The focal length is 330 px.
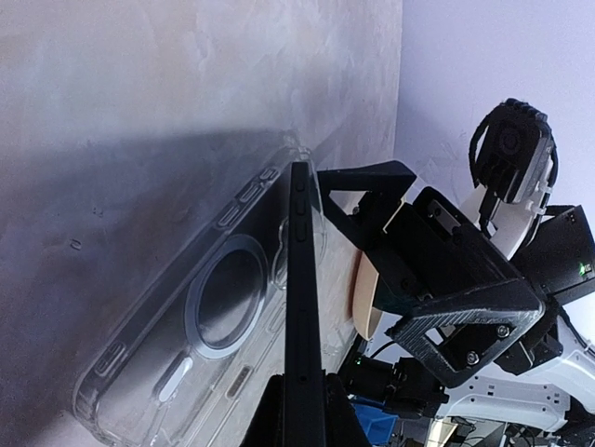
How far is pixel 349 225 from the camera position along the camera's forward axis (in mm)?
215

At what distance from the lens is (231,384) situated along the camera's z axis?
5.78 inches

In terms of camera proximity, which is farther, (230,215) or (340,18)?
(340,18)

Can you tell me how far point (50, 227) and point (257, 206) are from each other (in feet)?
0.280

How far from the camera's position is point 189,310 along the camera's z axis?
4.40 inches

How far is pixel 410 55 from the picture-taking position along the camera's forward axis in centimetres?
45.3

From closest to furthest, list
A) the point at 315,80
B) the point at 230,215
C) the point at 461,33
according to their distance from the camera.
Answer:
the point at 230,215, the point at 315,80, the point at 461,33

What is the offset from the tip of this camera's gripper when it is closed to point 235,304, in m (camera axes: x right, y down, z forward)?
(-0.028, -0.017, 0.040)

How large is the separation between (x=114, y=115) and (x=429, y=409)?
0.474 m

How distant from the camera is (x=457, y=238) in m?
0.182

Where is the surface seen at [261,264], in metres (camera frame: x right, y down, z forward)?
(-0.016, 0.018, 0.144)

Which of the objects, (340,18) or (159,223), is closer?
(159,223)

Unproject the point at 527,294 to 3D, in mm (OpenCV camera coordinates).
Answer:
(110, 34, 128)

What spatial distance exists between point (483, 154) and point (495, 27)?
1.278 feet

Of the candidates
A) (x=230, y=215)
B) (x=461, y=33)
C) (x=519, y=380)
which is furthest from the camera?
(x=461, y=33)

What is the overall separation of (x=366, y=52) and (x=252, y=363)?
251 millimetres

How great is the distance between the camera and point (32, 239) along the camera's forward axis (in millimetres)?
56

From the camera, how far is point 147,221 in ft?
0.292

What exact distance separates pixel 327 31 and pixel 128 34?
0.455 feet

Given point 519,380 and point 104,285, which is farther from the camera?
point 519,380

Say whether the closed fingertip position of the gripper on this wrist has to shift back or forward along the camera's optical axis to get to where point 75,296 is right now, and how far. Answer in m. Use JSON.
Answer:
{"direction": "back", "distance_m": 0.025}

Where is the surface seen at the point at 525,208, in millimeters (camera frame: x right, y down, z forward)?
(133, -9, 161)

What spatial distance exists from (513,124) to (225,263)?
159 mm

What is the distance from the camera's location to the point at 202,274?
11.5 centimetres

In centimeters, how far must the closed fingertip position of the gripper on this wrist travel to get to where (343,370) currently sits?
36.8

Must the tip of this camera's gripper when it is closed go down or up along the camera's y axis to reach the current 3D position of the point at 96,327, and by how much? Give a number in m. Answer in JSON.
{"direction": "up", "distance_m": 0.022}

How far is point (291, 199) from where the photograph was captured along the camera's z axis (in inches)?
4.70
